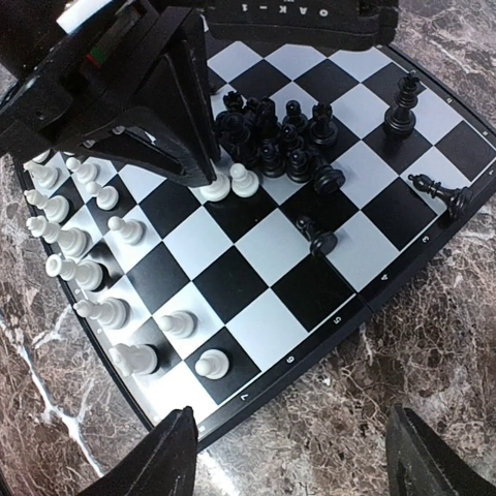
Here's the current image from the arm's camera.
left or right from the gripper to the board located at (229, 262):
left
the board located at (229, 262) forward offset from fingertips along the gripper's axis:
108 mm
